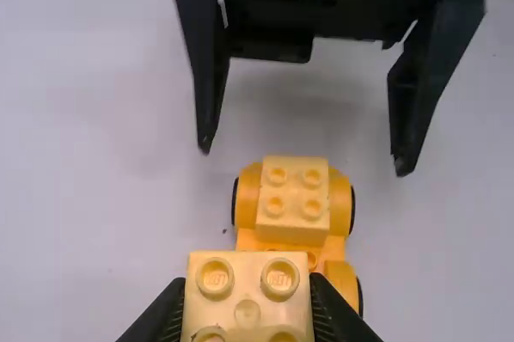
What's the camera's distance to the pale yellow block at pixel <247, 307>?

8.2cm or so.

